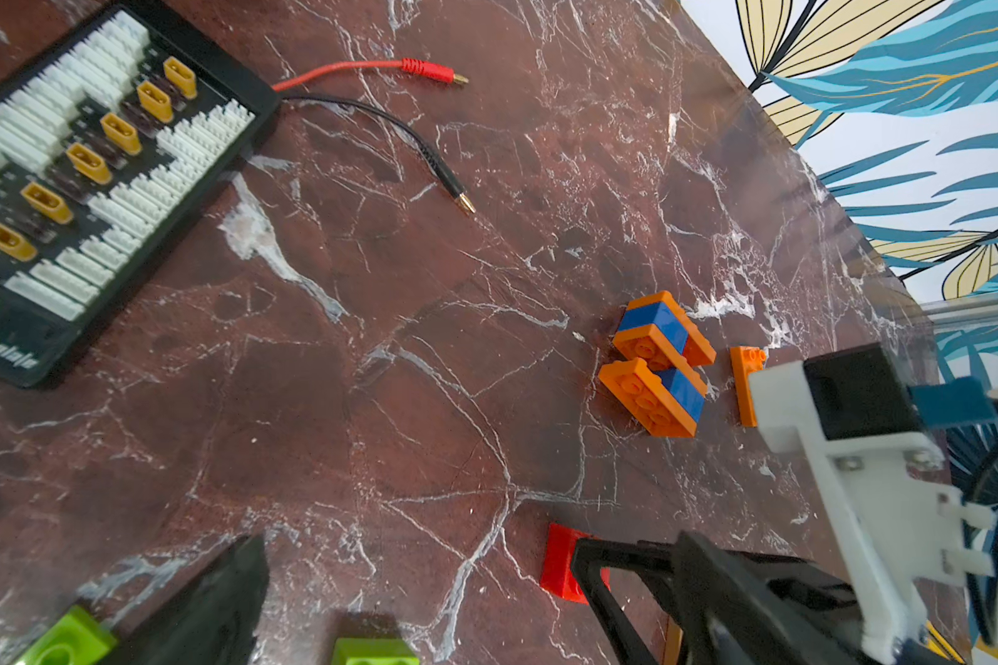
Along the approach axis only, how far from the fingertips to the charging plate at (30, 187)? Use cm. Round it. 8 centimetres
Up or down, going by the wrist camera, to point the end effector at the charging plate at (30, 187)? Up
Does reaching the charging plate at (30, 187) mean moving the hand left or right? Left
